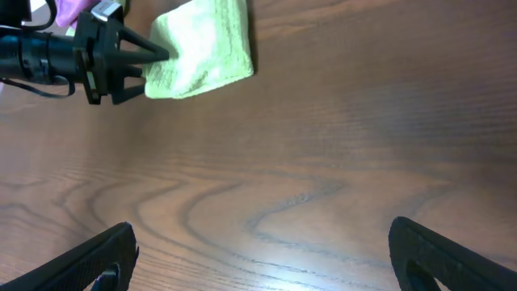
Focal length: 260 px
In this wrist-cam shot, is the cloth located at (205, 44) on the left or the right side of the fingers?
Left
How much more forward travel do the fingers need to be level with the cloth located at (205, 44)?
27.7 centimetres
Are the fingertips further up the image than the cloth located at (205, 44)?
No
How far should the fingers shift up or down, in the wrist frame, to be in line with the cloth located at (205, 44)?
4.9 centimetres up
